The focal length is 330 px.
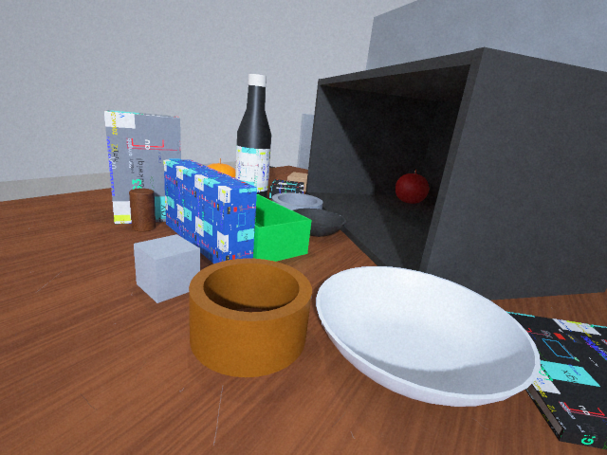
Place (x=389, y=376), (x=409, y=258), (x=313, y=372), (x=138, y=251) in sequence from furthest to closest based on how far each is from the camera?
1. (x=409, y=258)
2. (x=138, y=251)
3. (x=313, y=372)
4. (x=389, y=376)

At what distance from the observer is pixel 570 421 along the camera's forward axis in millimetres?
216

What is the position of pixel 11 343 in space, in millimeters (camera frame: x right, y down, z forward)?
(-215, 86, 241)

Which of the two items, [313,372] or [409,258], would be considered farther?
[409,258]

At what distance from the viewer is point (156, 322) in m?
0.28

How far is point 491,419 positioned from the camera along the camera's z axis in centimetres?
22.2

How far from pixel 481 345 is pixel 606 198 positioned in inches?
10.01

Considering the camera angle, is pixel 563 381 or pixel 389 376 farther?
pixel 563 381

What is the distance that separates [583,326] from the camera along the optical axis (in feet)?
1.08

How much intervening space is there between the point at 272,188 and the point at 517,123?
465 mm

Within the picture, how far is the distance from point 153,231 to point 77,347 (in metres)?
0.24

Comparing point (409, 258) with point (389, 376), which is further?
point (409, 258)

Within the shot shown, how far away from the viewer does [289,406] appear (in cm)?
21.5

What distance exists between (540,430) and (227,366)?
0.22 meters

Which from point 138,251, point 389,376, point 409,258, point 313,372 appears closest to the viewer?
point 389,376

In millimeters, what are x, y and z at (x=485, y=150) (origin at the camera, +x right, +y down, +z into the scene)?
(169, -72, 304)

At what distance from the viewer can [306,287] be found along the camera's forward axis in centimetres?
26.7

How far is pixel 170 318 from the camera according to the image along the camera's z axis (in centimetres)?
28.6

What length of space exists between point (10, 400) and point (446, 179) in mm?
365

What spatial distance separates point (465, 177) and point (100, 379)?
33.8 centimetres

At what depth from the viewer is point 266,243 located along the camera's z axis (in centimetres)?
39.7

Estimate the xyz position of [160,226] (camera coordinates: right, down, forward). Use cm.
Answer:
(-21.3, -0.2, 48.7)

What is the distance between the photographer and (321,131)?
702 mm
